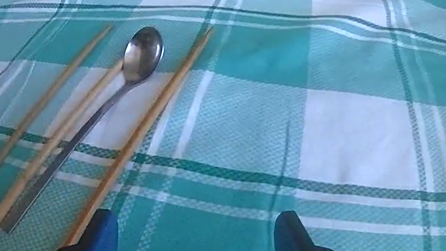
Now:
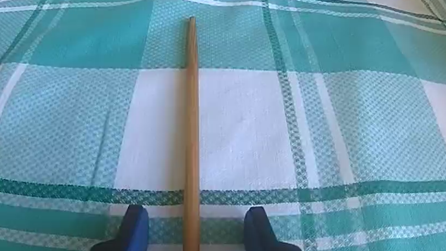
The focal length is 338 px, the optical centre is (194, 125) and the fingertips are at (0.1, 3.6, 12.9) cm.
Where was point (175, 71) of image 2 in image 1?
[334, 94]
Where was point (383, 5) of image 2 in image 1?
out of view
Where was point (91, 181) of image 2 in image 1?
[281, 172]
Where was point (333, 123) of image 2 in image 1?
[444, 146]
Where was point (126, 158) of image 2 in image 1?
[305, 157]
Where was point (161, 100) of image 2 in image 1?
[326, 116]
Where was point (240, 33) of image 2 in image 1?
[377, 66]
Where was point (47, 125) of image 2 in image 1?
[239, 126]
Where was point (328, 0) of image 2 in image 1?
[441, 40]
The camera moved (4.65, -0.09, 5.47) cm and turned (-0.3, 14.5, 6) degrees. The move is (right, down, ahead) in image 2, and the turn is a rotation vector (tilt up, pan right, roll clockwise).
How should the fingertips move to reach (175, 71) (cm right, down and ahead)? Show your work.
In image 1: (334, 94)
Lens distortion: too large to triangulate
Estimated depth: about 18.1 cm
Right of the camera = (x - centre x) * depth / focal length = (175 - 194) * 18.1 / 338 = -1.0 cm
Down from the camera = (y - centre y) * depth / focal length = (71 - 125) * 18.1 / 338 = -2.9 cm
Offset = (right, down, depth) - fingertips = (-1.0, -2.9, 18.1) - (0.1, 3.6, 12.9) = (-1.1, -6.5, 5.2) cm
Between the fingers? no
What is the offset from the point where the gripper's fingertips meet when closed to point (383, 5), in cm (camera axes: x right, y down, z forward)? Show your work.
In image 1: out of view, so can't triangulate
Estimated depth: about 24.8 cm
Right of the camera: about 16.5 cm
Down from the camera: about -10.5 cm
Offset = (right, down, depth) - fingertips = (16.5, -10.5, 24.8) - (0.1, 3.6, 12.9) = (16.4, -14.1, 11.9) cm
Between the fingers? no
